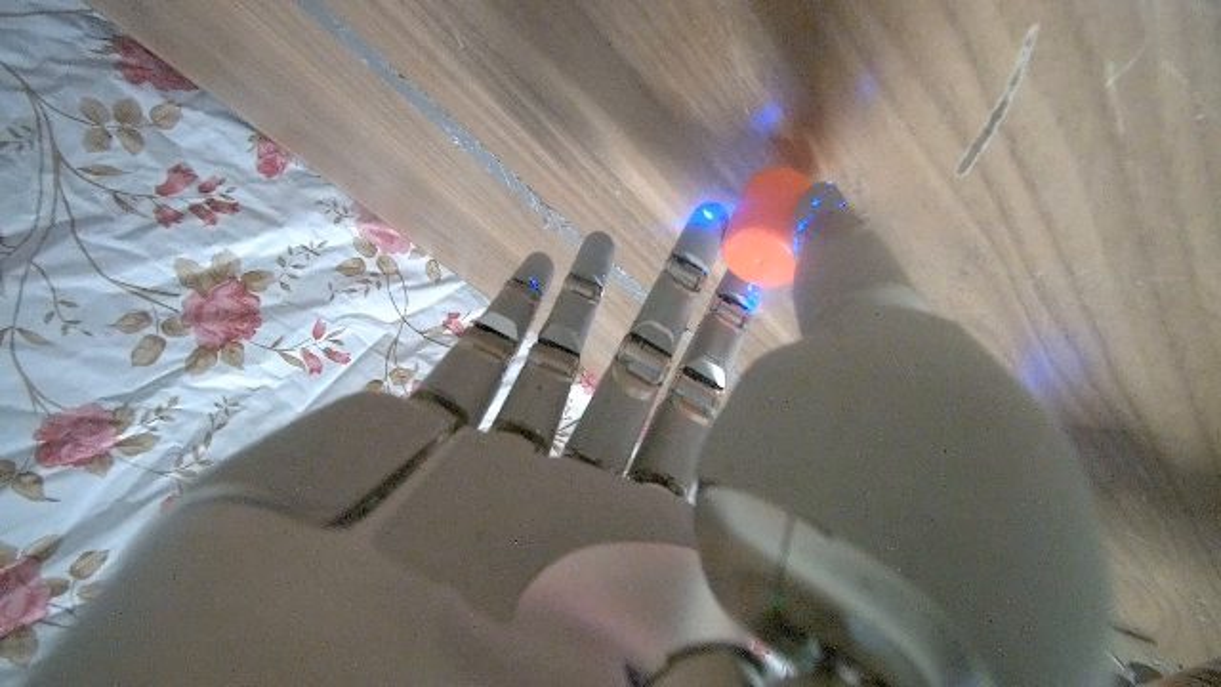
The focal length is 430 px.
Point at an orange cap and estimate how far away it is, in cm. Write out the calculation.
Location: (771, 222)
Edge pixels: (754, 283), (774, 167)
Size in pixels = sqrt((774 - 754)^2 + (283 - 167)^2) = 118 px
True size: about 3.7 cm
Distance = focal length * true size / size in pixels = 430 * 3.7 / 118 = 13.5 cm
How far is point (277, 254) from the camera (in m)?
0.40
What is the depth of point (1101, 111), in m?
0.10
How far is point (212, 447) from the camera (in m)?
0.38
